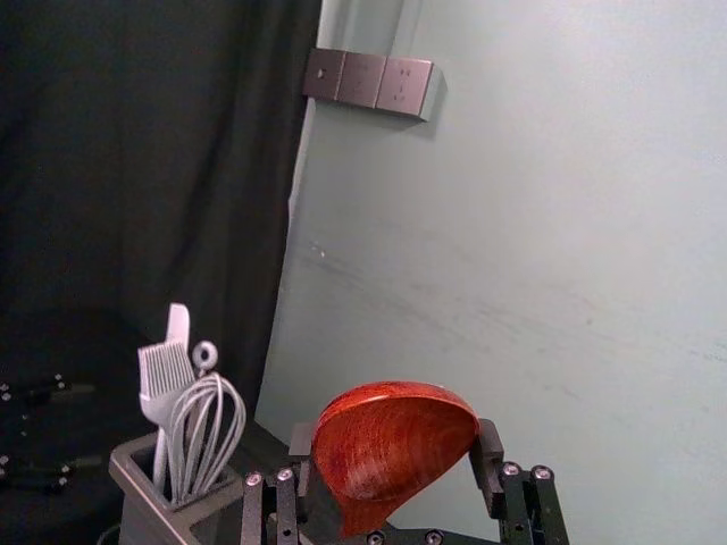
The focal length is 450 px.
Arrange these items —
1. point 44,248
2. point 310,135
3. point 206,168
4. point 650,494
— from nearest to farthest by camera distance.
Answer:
point 650,494 → point 44,248 → point 206,168 → point 310,135

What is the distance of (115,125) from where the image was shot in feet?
2.399

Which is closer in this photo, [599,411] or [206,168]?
[599,411]

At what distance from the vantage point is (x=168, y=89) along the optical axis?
2.474 feet

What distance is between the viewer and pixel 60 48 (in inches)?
25.57

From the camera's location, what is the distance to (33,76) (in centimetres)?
64.2

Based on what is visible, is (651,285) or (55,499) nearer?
(55,499)

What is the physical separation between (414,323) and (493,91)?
413mm

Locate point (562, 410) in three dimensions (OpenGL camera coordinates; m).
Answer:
(0.311, -0.213, -0.691)

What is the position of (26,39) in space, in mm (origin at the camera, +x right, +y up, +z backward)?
(-471, 329, -623)

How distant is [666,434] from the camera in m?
0.618

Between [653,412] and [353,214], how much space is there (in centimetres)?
58.5

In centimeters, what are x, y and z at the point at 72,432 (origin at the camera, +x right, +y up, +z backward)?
(-35.1, -19.1, -53.4)

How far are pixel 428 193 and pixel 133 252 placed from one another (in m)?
0.556

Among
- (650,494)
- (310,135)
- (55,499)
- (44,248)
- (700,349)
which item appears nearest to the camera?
(55,499)

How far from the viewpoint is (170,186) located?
821 mm

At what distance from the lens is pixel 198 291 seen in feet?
3.064

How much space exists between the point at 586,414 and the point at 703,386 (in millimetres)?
155

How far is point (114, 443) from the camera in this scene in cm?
53.0

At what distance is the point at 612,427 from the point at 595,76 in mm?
508

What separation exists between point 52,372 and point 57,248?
0.234 meters

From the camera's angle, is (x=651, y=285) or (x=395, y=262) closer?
(x=651, y=285)

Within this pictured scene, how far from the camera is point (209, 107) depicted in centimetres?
80.5
